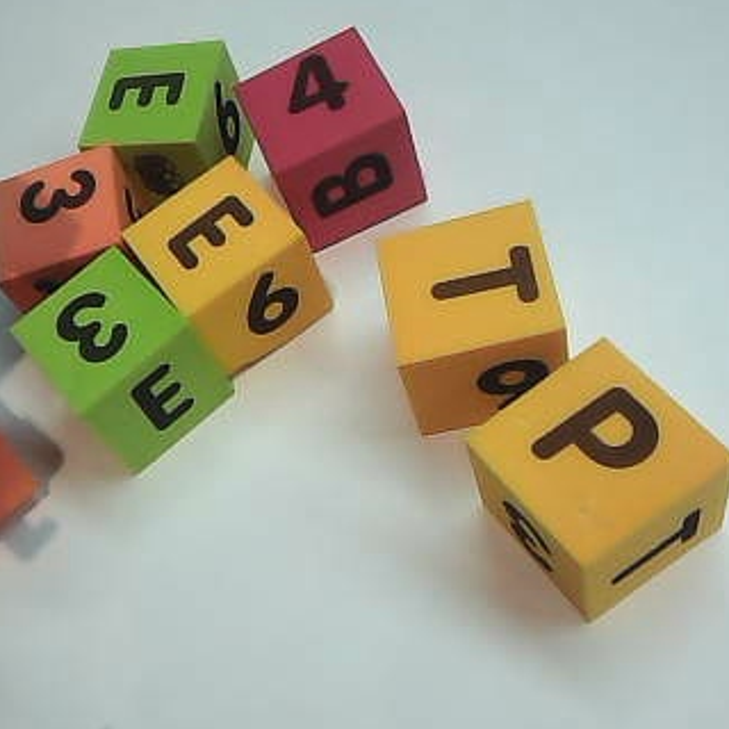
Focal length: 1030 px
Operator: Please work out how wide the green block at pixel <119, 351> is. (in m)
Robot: 0.047 m
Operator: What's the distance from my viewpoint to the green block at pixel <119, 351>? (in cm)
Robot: 35.3 cm
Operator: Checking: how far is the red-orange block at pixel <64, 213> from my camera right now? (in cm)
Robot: 39.2 cm
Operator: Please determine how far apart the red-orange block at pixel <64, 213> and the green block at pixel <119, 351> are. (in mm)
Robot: 72 mm
